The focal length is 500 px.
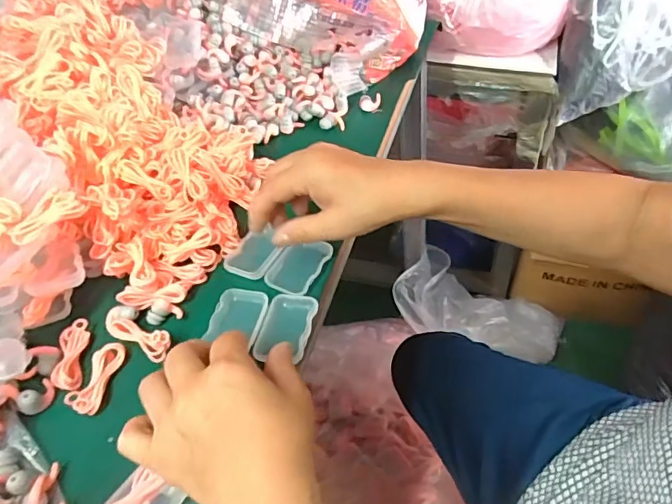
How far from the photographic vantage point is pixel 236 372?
288 mm

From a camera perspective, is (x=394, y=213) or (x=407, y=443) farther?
(x=407, y=443)

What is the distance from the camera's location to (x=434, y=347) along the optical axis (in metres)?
0.629

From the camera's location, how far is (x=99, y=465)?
1.126 ft

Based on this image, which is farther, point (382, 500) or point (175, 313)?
point (382, 500)

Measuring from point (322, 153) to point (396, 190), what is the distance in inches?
2.32

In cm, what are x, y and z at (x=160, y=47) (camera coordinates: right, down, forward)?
(-16.4, -19.7, 52.3)

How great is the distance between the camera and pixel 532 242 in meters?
0.377

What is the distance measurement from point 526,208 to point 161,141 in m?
0.323

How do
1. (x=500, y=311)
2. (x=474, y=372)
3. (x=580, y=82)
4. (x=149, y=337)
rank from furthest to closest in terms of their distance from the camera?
(x=500, y=311) → (x=580, y=82) → (x=474, y=372) → (x=149, y=337)

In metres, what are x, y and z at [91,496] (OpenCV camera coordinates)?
(-0.144, 0.148, 0.332)

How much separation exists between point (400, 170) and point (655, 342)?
0.867 meters

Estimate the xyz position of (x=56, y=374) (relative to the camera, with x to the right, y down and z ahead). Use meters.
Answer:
(-0.185, 0.084, 0.379)

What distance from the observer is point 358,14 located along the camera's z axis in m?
0.541

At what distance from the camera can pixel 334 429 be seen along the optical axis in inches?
32.20

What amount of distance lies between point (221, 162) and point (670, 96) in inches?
28.77

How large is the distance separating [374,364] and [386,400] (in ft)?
0.243

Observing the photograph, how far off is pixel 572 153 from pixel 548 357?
0.454 metres

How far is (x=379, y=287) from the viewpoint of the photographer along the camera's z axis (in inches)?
44.65

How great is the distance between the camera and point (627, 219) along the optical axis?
34.2cm

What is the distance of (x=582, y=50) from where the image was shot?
67.2cm

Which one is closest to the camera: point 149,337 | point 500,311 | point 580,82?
point 149,337

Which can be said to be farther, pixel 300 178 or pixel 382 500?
pixel 382 500
